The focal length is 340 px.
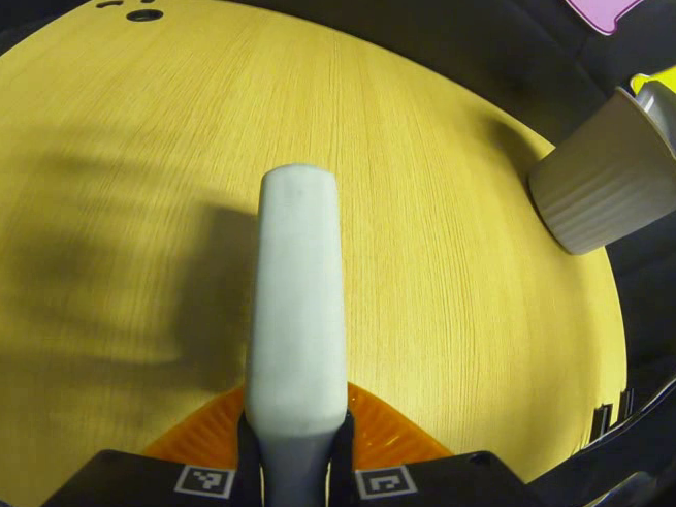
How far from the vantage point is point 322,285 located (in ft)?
0.413

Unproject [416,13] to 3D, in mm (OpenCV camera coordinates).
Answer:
(148, -434, 392)

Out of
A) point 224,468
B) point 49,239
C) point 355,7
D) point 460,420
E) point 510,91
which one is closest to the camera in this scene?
point 224,468

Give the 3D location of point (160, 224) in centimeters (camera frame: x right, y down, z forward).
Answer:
(-12.1, -2.2, 20.2)

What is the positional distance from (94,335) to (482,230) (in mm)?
385

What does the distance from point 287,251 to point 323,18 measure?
53.9cm

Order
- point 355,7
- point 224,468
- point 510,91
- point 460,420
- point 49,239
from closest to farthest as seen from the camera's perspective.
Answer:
point 224,468 < point 49,239 < point 460,420 < point 355,7 < point 510,91

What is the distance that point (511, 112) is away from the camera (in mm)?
601

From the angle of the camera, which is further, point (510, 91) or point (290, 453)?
point (510, 91)

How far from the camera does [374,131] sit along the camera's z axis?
35.0cm

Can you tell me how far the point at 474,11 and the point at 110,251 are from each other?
0.604m

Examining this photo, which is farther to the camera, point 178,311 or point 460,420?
point 460,420

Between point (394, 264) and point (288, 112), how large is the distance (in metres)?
0.201

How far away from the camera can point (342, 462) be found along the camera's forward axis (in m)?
0.083

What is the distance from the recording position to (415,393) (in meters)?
0.235

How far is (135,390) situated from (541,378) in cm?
40.1

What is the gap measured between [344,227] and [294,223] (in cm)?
13.9

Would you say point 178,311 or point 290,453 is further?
point 178,311

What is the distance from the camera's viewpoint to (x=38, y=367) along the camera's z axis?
0.126m

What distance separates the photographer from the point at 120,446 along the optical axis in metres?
0.132

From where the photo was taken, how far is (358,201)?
0.956 feet

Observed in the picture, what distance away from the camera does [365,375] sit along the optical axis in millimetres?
225

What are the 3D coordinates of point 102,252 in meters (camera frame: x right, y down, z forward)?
(-0.152, 0.001, 0.176)
